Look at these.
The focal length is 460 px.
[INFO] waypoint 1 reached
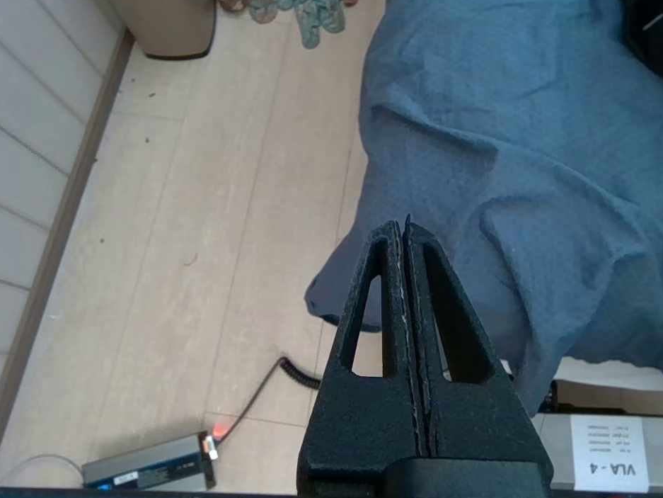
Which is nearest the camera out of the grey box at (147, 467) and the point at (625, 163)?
The point at (625, 163)
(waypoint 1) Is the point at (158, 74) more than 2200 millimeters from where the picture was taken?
No
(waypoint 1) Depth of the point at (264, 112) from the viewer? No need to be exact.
1195 millimeters
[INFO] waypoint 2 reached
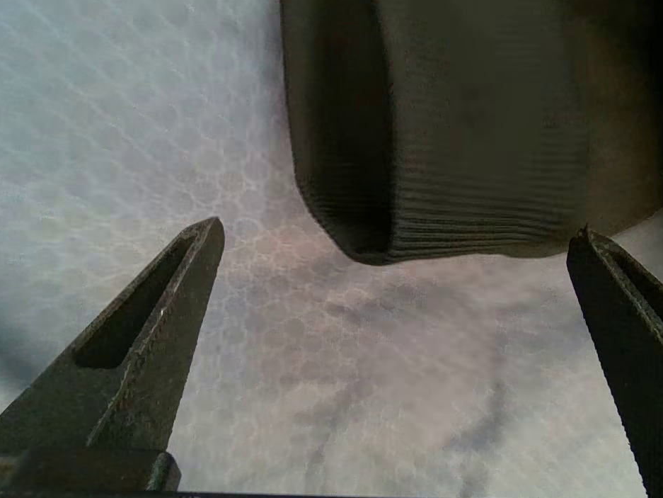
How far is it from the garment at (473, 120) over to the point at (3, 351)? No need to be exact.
146 millimeters
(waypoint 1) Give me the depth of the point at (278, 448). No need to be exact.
938 millimeters
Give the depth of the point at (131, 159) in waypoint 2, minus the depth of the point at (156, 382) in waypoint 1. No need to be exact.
-872 millimeters
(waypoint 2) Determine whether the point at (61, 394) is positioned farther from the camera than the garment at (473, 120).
No
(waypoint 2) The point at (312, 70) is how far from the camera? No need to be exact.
133 millimeters
